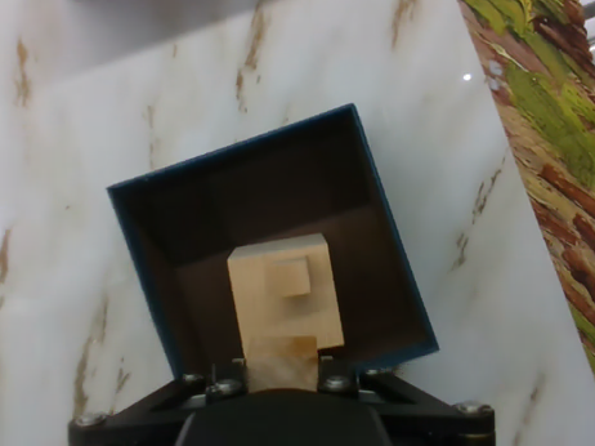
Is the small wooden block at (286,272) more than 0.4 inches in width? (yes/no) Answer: Yes
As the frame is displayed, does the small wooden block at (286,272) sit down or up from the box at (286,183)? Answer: Down
